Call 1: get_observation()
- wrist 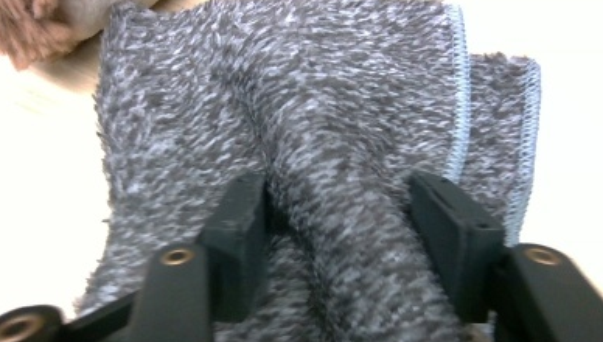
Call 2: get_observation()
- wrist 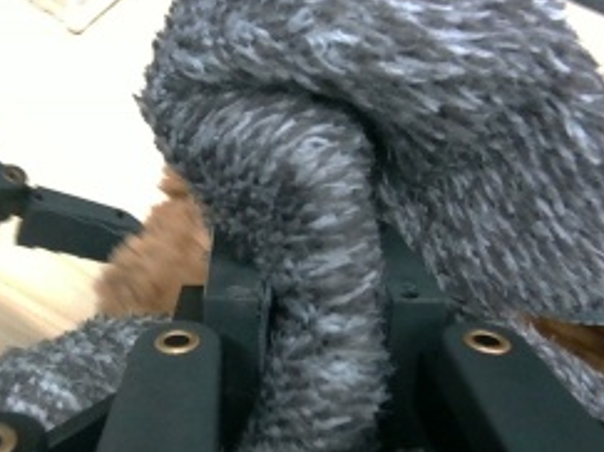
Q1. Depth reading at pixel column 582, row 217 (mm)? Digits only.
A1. 88

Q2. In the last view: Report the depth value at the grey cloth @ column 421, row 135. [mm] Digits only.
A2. 83

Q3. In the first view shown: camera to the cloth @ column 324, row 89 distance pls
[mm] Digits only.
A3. 93

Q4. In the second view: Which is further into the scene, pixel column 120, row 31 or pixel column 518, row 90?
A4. pixel column 120, row 31

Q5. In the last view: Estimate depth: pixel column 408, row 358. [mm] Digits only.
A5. 80

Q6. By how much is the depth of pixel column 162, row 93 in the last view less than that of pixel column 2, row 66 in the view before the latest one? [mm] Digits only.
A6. 53

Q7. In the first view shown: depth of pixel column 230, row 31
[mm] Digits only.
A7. 102

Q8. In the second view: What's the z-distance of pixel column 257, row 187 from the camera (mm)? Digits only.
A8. 80

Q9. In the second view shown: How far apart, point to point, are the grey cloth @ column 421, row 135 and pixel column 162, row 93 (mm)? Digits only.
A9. 40

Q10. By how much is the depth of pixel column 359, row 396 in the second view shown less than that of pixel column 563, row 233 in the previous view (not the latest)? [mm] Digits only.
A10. 34

